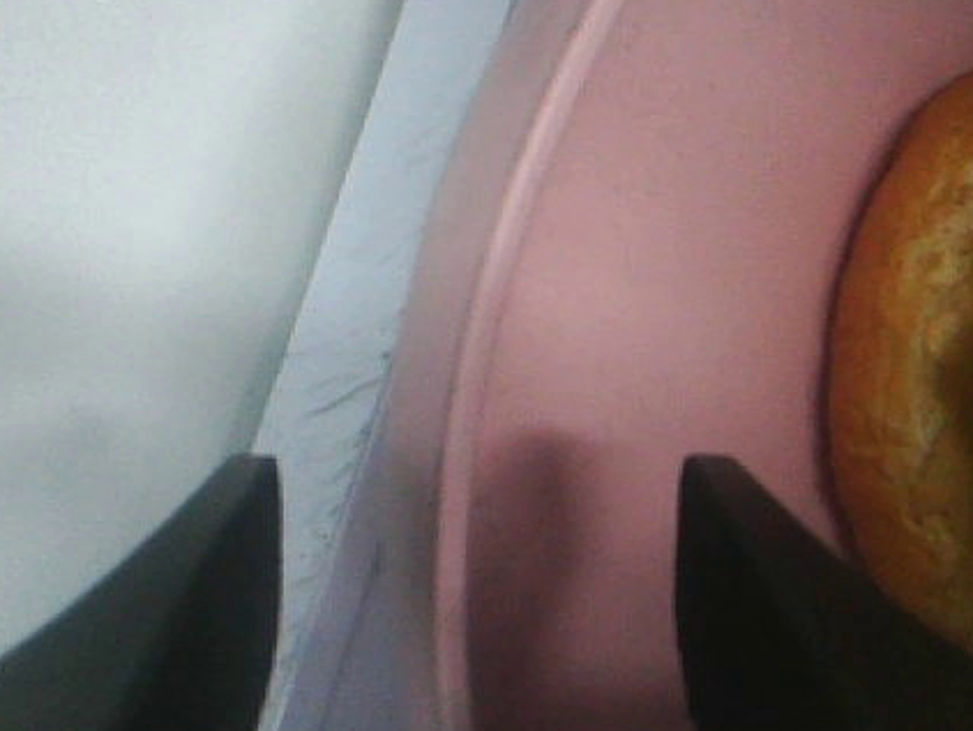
Would the NumPy slice img[:, img.shape[1] // 2:] include the part of the pinkish-red plate seen at x=669, y=144?
Answer:
yes
In normalised coordinates running from -1 at the right edge to +1 at the left edge, is the pinkish-red plate seen at x=669, y=144's horizontal coordinate negative or positive?
Answer:
negative
